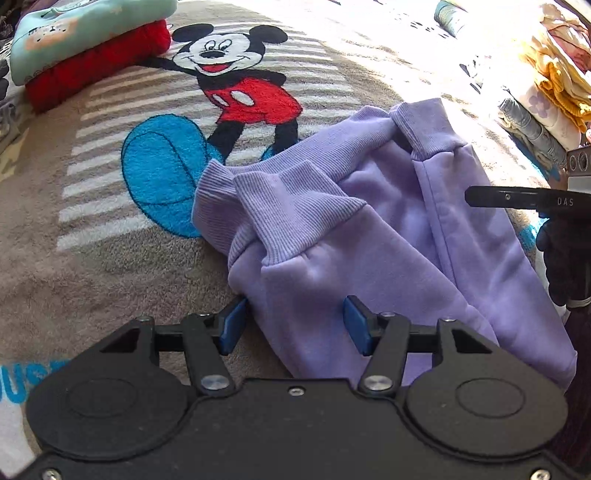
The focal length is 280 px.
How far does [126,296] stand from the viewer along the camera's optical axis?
0.146 metres

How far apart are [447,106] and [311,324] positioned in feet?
1.306

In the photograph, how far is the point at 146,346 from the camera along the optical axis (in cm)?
7.1

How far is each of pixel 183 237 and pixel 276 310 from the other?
0.088m

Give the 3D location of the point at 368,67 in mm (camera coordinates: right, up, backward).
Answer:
(103, 244, -329)

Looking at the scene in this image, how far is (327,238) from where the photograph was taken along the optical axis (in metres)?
0.140

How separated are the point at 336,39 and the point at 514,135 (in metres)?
0.391

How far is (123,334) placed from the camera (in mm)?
78

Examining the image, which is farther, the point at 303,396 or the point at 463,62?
the point at 463,62

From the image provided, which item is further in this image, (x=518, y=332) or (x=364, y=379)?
(x=518, y=332)

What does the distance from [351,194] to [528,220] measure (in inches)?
12.05

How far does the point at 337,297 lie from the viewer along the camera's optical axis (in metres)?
0.135

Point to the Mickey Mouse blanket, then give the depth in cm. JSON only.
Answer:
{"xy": [92, 258], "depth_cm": 14.9}

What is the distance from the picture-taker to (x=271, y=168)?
176mm

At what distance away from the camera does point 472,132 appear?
334mm

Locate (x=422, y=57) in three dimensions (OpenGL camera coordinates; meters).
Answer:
(0.251, 0.360, -0.419)

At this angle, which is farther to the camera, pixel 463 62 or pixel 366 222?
pixel 463 62

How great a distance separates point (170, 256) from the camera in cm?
16.4
